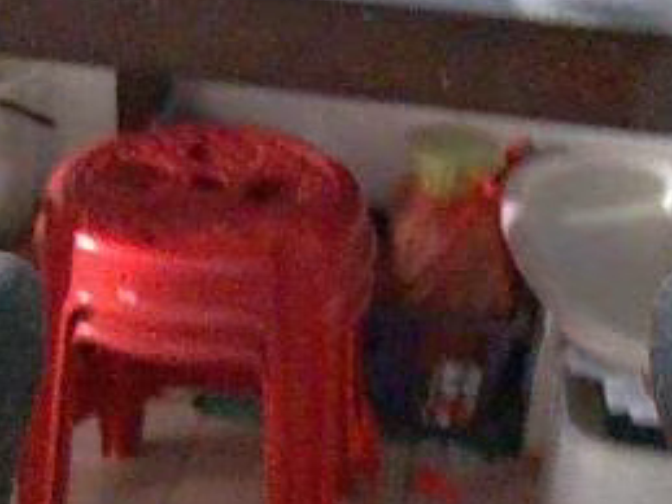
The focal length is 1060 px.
pixel (177, 167) depth (from camera) (centimeters) = 93.1
farther object (pixel (317, 328) | pixel (533, 232)) = pixel (533, 232)
pixel (452, 396) z-depth (centimeters) = 127.3
pixel (486, 32) distance from lens (centimeters) = 64.3
farther from viewpoint pixel (540, 157) vs pixel (439, 45) = pixel (540, 157)
3D dist pixel (177, 167) to pixel (486, 32) (centimeters) = 37.3
